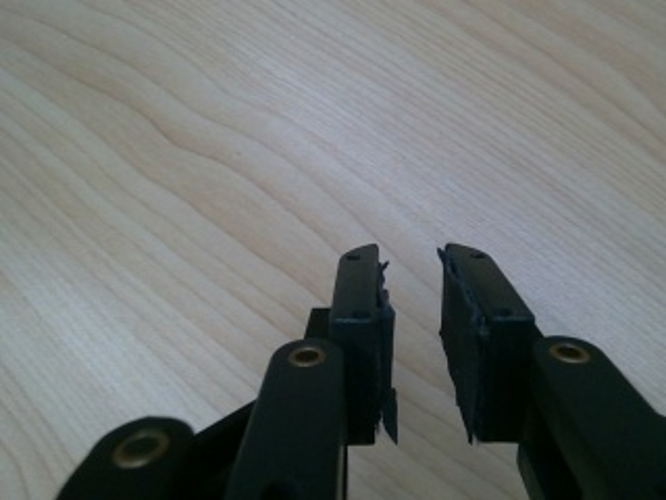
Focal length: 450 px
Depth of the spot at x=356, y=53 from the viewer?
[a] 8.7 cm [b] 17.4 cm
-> [b] 17.4 cm
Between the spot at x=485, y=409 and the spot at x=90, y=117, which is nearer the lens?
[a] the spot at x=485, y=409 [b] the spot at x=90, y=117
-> [a] the spot at x=485, y=409
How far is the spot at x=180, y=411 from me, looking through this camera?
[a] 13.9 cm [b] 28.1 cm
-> [a] 13.9 cm
